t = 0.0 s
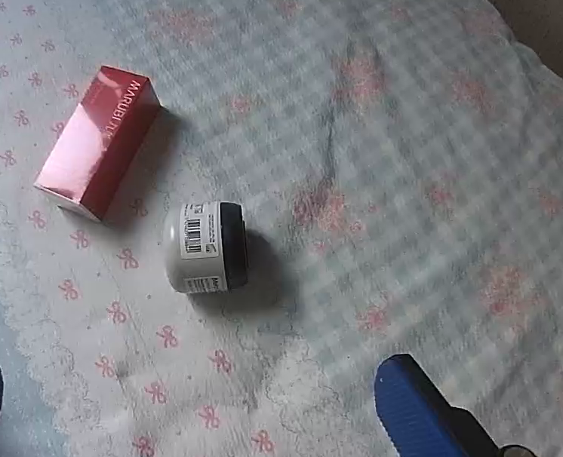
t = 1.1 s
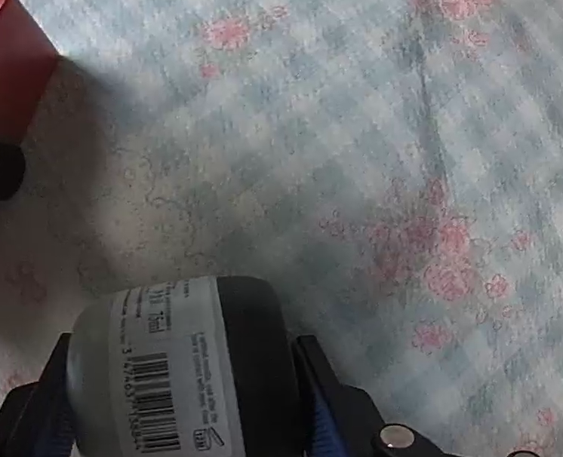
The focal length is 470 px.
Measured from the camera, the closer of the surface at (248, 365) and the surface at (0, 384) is the surface at (248, 365).
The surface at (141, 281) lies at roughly 135 mm from the camera.
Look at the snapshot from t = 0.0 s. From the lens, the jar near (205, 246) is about 262 mm away.
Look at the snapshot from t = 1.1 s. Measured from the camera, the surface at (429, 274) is 142 mm away.
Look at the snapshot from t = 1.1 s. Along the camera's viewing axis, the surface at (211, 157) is 143 mm out.
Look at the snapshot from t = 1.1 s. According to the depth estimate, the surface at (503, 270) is 143 mm from the camera.
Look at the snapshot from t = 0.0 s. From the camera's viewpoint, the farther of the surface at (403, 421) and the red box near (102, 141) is the red box near (102, 141).
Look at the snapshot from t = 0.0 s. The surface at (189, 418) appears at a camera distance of 280 mm.
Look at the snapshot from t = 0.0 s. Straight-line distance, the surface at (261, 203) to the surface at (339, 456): 179 mm.
